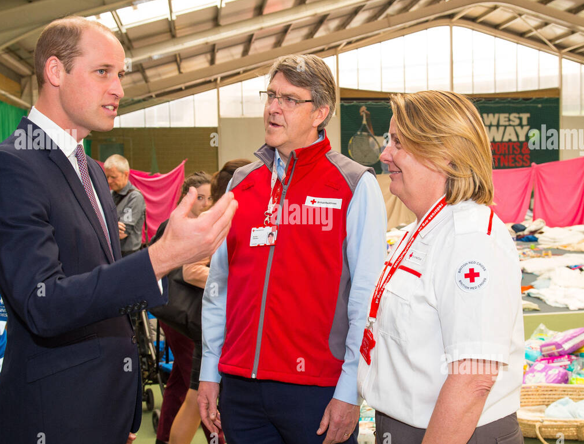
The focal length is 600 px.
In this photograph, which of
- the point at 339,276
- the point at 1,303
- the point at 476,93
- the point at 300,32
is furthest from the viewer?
the point at 476,93

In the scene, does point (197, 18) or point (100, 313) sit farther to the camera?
point (197, 18)

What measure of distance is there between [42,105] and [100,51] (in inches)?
7.2

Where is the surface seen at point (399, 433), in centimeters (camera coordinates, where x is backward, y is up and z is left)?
(-140, -50, -26)

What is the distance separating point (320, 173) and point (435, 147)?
0.50m

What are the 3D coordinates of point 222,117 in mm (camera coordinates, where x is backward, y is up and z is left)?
(-18799, 3241, 2173)

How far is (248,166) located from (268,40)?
15037 millimetres

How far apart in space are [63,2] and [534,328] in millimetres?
7189

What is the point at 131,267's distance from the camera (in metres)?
1.15

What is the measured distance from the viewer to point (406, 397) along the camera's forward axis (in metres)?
1.36

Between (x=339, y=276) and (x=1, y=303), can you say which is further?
(x=1, y=303)

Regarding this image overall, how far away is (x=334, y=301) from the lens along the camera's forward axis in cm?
177

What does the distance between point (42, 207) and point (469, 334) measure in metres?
0.92

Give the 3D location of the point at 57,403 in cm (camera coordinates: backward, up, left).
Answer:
(-126, -38, 50)

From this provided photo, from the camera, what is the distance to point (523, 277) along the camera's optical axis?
381 inches

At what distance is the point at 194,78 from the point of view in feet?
54.0

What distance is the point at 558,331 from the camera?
6.45 m

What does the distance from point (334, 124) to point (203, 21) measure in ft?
24.0

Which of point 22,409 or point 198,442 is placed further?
point 198,442

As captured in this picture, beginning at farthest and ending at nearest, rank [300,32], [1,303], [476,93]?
[476,93]
[300,32]
[1,303]

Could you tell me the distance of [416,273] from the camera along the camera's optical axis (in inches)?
54.0

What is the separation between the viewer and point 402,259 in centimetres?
144

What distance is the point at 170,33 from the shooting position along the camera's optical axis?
12231mm
